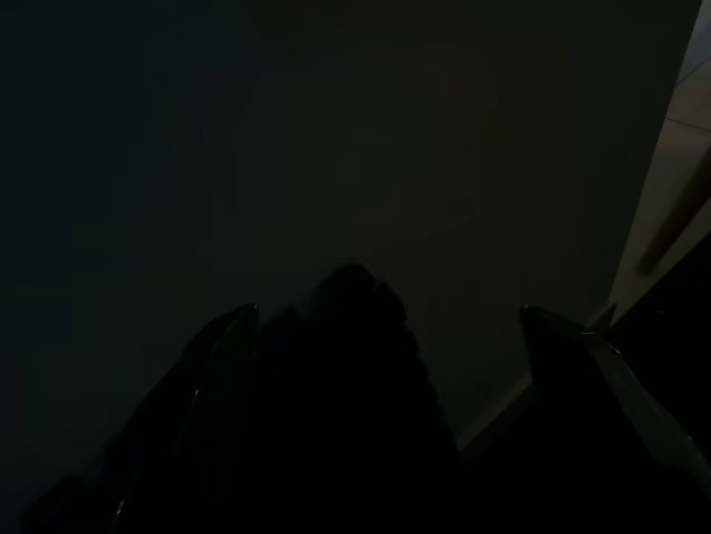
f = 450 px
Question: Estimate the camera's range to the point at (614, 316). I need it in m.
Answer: 0.876 metres.

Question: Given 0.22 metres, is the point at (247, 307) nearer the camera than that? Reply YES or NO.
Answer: YES.

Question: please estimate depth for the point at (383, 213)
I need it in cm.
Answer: 31.3 centimetres.

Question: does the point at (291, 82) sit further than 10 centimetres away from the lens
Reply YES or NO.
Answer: YES.

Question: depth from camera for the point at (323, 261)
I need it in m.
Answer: 0.301 metres.

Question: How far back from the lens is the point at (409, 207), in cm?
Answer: 32.8 centimetres.

